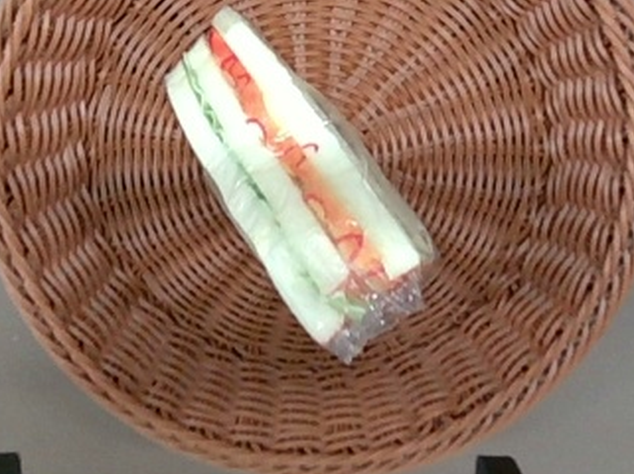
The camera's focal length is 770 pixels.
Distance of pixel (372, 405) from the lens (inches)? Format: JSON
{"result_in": 14.8}
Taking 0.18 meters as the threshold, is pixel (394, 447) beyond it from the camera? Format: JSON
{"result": true}
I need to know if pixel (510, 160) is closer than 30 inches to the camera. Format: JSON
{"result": true}
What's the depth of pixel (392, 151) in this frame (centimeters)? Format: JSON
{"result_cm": 36.2}
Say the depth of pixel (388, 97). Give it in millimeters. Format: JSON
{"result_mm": 354}
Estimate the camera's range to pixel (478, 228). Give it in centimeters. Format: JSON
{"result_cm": 37.2}
